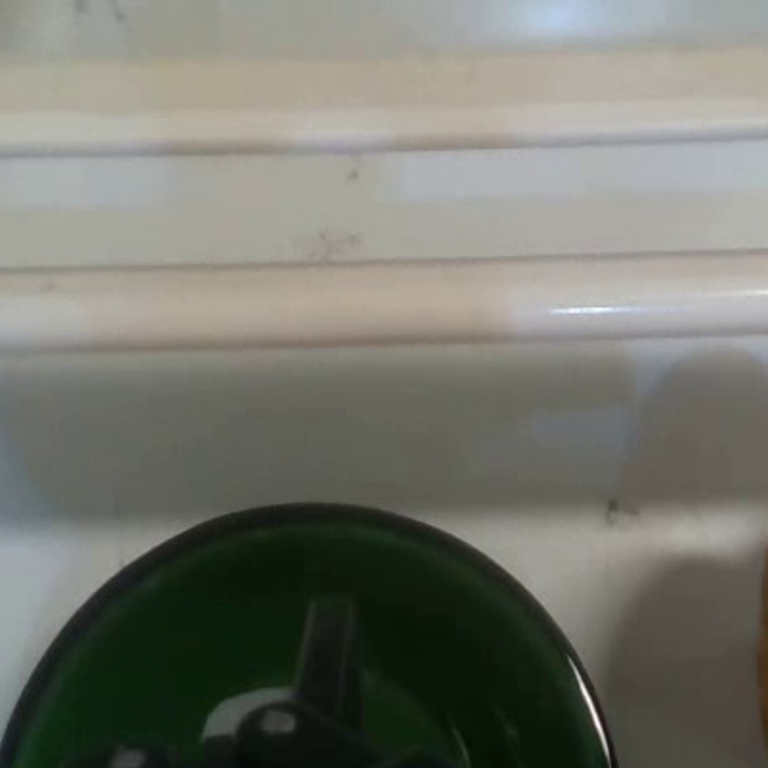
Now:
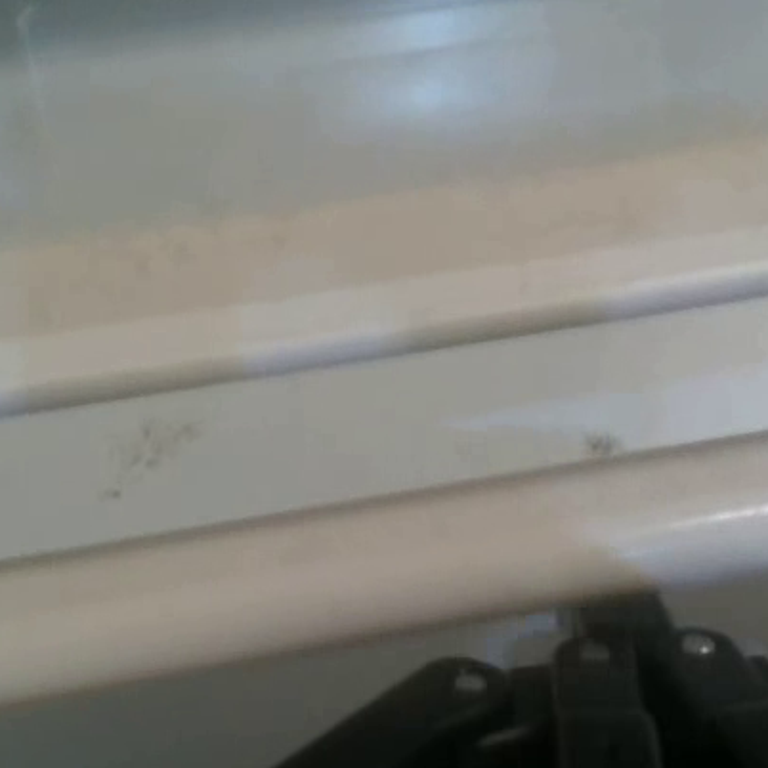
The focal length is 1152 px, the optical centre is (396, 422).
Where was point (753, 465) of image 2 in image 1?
[750, 264]
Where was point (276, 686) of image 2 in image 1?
[395, 427]
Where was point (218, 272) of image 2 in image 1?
[434, 87]
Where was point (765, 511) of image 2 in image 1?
[751, 292]
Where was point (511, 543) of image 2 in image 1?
[585, 290]
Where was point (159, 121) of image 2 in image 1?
[354, 2]
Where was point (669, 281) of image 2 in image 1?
[706, 122]
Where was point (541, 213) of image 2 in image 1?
[636, 74]
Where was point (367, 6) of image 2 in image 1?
out of view
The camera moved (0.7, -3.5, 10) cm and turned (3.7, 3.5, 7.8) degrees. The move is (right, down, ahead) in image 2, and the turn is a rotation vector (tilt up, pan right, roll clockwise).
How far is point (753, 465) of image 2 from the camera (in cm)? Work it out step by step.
Match in image 1: (750, 264)
Lens distortion: small
With the camera's turn undone = (750, 264) rotated by (-3.7, -3.5, -7.8) degrees = (653, 300)
Parallax in y = 300 - 465 = -165 px
Pixels from centre = 300 - 422 = -122 px
Depth = (focal length * move down - pixels from centre * move ahead) / parallax = (1152 * (-3.5) - (-122) * 10) / (-165) = (-4032 - (-1220)) / (-165) = -2812 / (-165) = 17.0 cm
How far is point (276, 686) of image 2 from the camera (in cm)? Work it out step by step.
Match in image 1: (395, 427)
Lens distortion: small
With the camera's turn undone = (395, 427) rotated by (-3.7, -3.5, -7.8) degrees = (330, 506)
Parallax in y = 506 - 686 = -180 px
Pixels from centre = 506 - 422 = 84 px
Depth = (focal length * move down - pixels from centre * move ahead) / parallax = (1152 * (-3.5) - 84 * 10) / (-180) = (-4032 - 840) / (-180) = -4872 / (-180) = 27.1 cm
